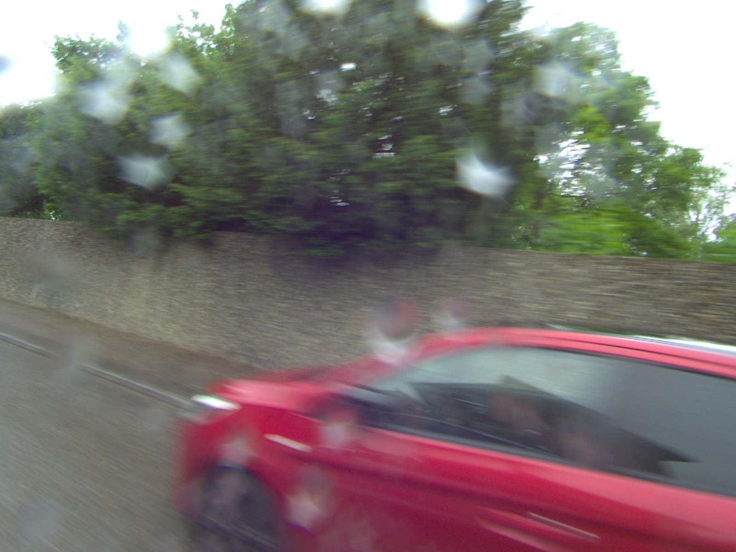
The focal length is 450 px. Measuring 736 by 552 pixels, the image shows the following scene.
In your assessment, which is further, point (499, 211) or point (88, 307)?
point (88, 307)

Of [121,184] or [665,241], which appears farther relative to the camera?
[665,241]

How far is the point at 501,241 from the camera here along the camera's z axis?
6346 mm

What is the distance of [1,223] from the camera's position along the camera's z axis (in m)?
12.6

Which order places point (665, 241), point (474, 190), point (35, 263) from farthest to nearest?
point (665, 241) → point (35, 263) → point (474, 190)

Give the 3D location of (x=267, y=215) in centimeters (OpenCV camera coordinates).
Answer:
(-134, -78, 603)

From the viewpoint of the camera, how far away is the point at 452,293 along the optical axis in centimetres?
607

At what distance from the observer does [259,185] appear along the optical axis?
584 centimetres

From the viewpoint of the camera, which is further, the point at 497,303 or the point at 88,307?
the point at 88,307

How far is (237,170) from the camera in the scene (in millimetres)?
5688

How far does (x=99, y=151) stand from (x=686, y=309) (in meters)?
9.10

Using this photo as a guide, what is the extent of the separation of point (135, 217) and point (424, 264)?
5.43 m

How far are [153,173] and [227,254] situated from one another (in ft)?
6.51

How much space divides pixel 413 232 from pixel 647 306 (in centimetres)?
287

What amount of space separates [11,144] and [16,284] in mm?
5040

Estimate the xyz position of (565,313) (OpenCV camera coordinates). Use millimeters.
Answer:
(2295, 428, 5421)

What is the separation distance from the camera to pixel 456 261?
242 inches

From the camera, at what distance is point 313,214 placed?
6.55 metres

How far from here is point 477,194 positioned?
6.36m

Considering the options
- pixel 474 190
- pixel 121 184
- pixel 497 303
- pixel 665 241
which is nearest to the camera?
pixel 497 303

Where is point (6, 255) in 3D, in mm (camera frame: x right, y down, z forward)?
(-10075, -558, 12170)

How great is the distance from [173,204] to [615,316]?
8.00 meters

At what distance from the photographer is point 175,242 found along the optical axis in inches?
350
